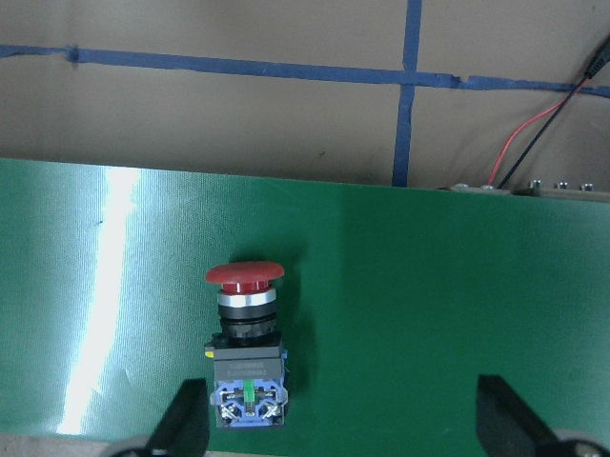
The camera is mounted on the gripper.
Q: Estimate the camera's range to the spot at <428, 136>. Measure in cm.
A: 30.8 centimetres.
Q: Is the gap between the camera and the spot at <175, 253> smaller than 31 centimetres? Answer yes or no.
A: Yes.
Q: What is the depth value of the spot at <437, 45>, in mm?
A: 307 millimetres.
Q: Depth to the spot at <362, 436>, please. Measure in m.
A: 0.241 metres.
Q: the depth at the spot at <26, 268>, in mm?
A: 243 millimetres.
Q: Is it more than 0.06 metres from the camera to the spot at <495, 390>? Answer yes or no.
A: Yes.
